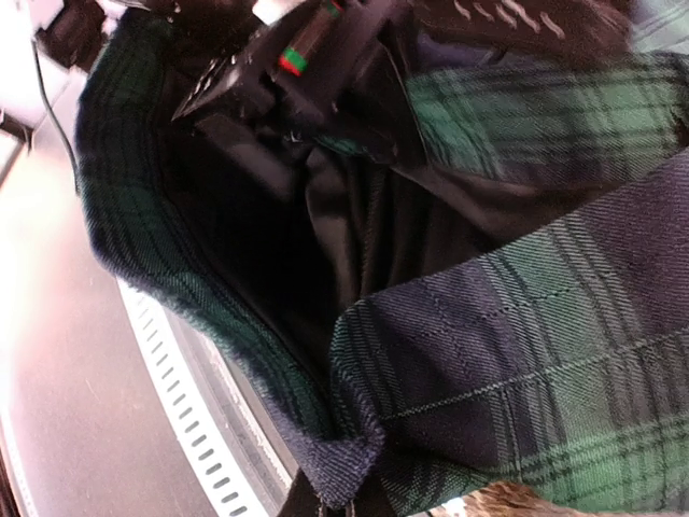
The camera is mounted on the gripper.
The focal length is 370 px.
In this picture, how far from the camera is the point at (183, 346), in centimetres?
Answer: 24.1 centimetres
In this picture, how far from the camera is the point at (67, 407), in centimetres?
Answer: 28.1 centimetres
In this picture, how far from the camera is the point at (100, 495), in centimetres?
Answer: 24.1 centimetres
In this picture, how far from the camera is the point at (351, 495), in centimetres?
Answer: 6.3 centimetres
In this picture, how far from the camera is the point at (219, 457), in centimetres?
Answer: 20.9 centimetres
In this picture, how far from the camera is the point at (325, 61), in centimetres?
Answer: 9.2 centimetres
